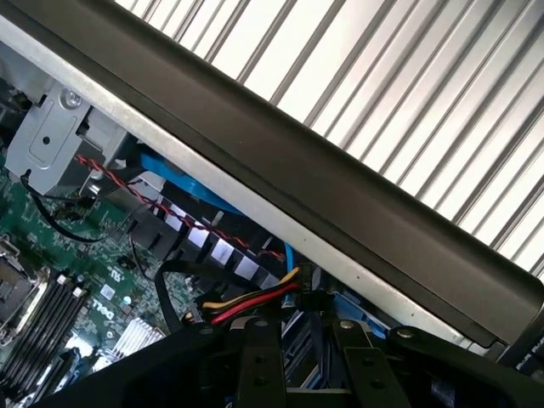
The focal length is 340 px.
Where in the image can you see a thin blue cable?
(183, 182)

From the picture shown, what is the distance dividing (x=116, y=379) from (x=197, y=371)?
0.075ft

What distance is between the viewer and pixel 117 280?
13.04 inches

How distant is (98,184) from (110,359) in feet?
0.782

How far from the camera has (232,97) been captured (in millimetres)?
154

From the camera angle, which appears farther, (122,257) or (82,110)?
(122,257)

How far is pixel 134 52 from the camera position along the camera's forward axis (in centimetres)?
15.9

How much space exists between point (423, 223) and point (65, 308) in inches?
13.70

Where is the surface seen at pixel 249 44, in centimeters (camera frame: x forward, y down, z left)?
(32.5, -15.9, 2.2)

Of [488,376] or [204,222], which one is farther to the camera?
[204,222]

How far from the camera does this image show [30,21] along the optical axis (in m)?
0.168

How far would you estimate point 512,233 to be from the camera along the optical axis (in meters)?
0.294

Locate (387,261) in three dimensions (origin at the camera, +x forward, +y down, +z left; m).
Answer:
(0.143, 0.023, -0.050)

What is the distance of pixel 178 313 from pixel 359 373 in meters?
0.275

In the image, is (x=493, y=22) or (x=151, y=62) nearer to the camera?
(x=151, y=62)

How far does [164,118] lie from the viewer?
157mm

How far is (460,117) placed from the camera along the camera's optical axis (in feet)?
0.978

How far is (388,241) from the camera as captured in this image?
14.4 cm
